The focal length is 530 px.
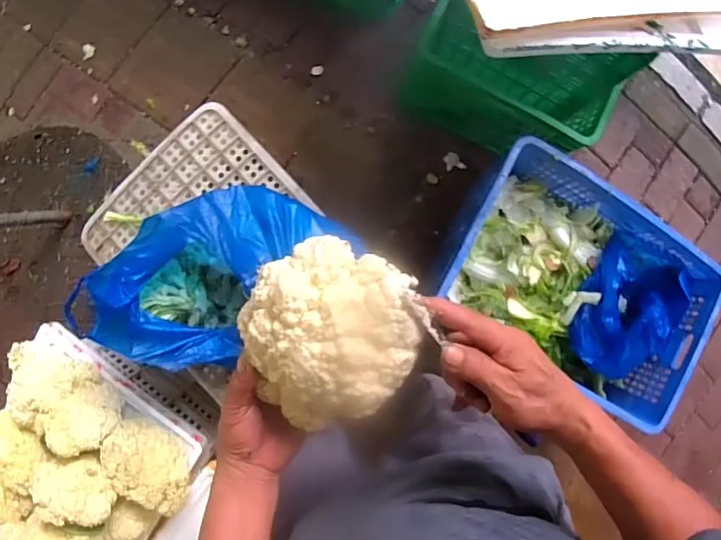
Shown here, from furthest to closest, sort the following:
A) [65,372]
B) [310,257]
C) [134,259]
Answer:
[65,372], [134,259], [310,257]

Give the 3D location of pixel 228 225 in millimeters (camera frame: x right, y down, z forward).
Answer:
(-205, -71, 806)

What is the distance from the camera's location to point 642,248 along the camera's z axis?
1149mm

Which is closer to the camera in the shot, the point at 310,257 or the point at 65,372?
the point at 310,257

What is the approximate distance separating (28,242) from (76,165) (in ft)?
0.90

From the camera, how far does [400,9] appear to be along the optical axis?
48.71 inches

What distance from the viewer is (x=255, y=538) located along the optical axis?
0.43 metres

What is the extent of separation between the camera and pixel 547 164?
1.02 metres

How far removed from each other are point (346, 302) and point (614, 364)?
94.0cm

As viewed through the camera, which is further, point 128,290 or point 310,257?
point 128,290

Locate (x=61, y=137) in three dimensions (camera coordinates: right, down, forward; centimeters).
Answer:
(-86.3, -41.7, 133.7)

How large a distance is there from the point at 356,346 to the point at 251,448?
0.531 feet

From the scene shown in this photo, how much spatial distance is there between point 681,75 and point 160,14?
1.55 meters

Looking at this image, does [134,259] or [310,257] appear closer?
[310,257]

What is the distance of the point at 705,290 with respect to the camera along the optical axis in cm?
103.6

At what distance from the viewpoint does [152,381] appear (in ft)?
3.71

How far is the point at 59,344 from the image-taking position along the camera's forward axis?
973mm

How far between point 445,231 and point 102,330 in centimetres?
87.0

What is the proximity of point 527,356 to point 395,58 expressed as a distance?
43.77 inches

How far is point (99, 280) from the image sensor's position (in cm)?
75.5

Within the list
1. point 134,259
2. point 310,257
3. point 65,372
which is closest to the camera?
point 310,257

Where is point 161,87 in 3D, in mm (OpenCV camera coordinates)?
(-554, -530, 1357)

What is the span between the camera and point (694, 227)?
1.36m
